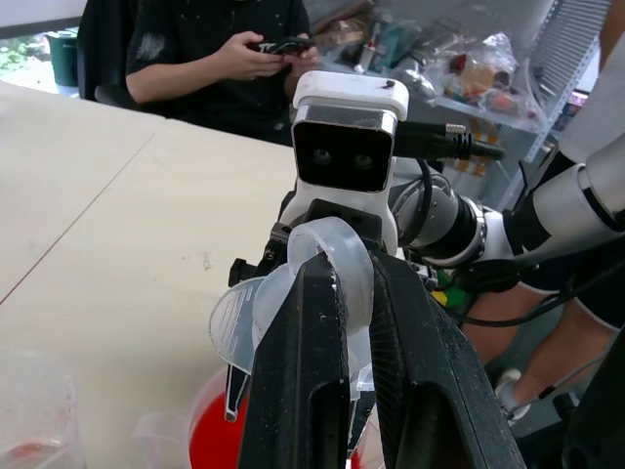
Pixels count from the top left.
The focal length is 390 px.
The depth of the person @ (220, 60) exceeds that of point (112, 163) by 33.7 cm.
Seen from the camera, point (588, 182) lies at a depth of 27.6 cm.
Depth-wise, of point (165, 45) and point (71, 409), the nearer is point (71, 409).
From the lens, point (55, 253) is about 36.2 cm away.
